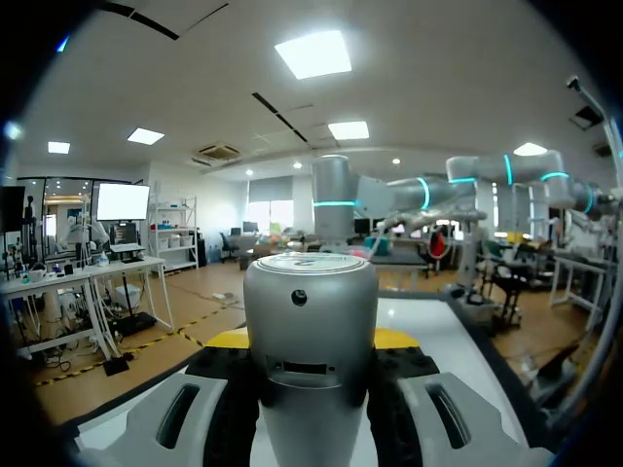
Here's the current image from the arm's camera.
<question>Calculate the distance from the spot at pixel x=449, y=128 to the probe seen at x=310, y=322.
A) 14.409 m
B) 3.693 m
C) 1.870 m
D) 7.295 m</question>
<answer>B</answer>
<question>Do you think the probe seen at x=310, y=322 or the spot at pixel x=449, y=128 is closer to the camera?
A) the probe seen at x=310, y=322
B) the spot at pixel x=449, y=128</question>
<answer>A</answer>
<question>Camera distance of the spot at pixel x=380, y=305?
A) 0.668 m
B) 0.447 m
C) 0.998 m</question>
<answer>A</answer>
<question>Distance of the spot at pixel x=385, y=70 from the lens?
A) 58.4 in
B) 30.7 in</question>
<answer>A</answer>
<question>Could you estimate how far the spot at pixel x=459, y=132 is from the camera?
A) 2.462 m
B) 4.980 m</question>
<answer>A</answer>
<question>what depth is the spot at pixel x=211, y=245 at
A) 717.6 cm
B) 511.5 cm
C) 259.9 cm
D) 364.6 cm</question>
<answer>B</answer>
